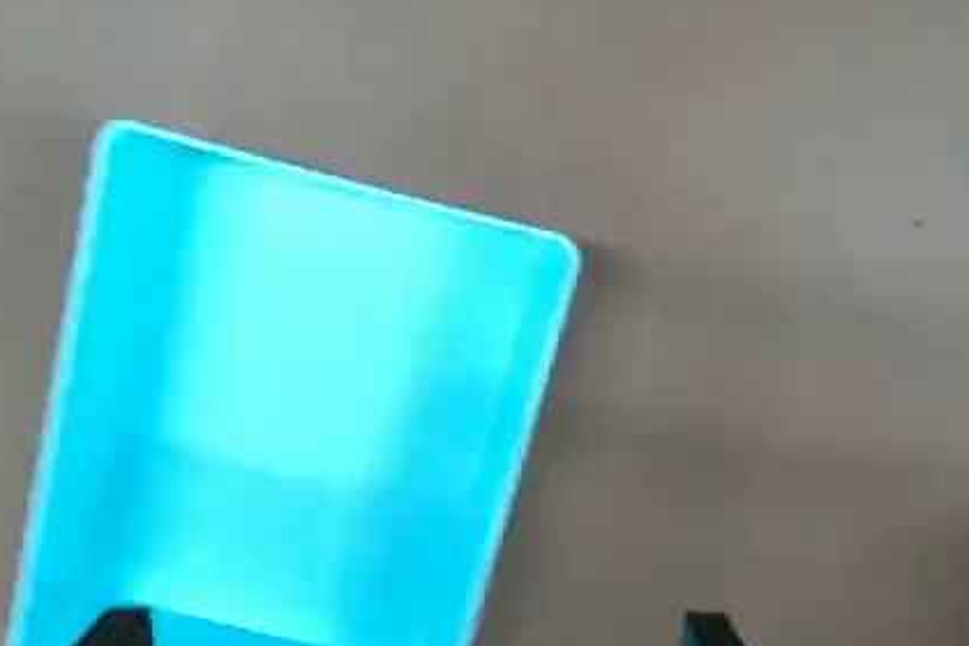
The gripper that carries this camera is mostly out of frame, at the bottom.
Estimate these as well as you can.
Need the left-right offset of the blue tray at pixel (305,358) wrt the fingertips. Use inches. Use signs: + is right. -4.0
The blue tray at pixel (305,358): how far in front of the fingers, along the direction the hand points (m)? 0.406
